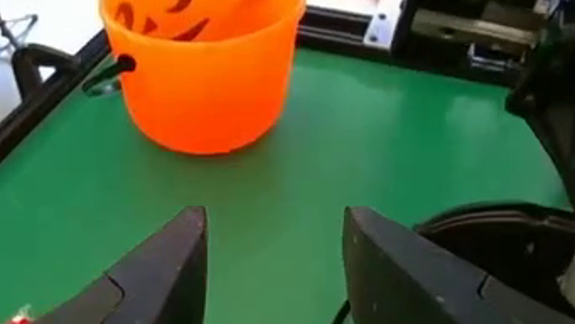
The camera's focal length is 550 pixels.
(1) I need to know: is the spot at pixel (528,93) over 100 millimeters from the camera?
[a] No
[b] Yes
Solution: [b] Yes
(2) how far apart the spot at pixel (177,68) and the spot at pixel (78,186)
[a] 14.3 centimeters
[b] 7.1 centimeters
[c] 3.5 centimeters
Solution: [a] 14.3 centimeters
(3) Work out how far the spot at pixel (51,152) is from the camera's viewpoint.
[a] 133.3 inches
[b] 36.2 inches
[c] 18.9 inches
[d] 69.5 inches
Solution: [c] 18.9 inches
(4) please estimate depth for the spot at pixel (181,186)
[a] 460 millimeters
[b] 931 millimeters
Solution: [a] 460 millimeters
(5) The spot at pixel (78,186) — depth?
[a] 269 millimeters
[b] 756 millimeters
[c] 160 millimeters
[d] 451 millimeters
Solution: [d] 451 millimeters
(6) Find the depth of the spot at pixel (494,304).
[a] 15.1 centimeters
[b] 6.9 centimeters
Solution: [b] 6.9 centimeters
